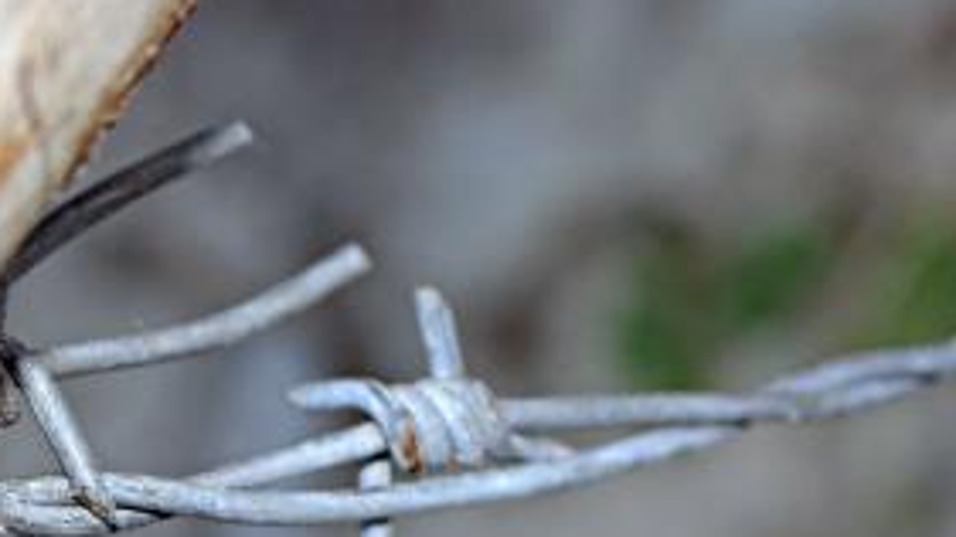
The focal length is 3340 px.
Q1. Looking from the camera, how much further away is the surface at column 304, row 508 than the surface at column 8, row 124?
A1. about 44 millimeters

Q2. I wonder if the surface at column 130, row 5 is further away from the camera than the wire knot near column 423, row 419.
A2. no

Q3. Estimate depth: the surface at column 369, row 470.
A3. about 319 millimeters

